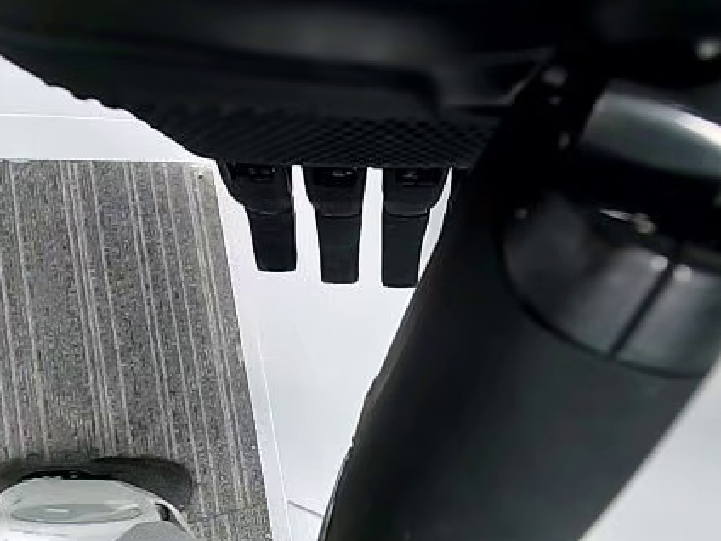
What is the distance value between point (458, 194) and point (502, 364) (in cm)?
2.0

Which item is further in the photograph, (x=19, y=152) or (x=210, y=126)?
(x=19, y=152)

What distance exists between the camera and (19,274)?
56.5 cm

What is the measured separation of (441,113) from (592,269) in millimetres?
23

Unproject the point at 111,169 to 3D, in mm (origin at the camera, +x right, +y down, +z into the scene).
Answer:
(-297, -120, 632)

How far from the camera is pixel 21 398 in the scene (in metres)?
0.53

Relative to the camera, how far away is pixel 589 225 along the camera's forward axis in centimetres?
4.6

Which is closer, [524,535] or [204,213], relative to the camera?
[524,535]

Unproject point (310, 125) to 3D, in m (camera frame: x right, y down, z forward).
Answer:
(-0.007, -0.020, 0.071)

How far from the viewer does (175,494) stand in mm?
549

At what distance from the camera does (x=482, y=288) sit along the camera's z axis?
0.176 feet

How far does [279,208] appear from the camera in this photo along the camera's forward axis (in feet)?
0.43

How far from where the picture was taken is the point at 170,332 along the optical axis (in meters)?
0.61

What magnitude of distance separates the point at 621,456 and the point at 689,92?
3.8 cm

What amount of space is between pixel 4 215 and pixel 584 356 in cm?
67.1

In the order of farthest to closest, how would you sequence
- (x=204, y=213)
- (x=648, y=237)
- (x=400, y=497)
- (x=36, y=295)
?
(x=204, y=213) > (x=36, y=295) > (x=400, y=497) > (x=648, y=237)

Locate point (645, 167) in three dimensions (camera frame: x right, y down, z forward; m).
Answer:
(0.027, -0.010, 0.048)

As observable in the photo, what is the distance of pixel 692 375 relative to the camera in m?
0.05

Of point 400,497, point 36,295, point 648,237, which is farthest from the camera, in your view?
point 36,295

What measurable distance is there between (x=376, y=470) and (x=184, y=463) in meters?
0.58

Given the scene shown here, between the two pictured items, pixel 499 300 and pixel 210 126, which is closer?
pixel 499 300

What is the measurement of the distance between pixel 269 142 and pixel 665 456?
134 millimetres

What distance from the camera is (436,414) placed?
6.1cm
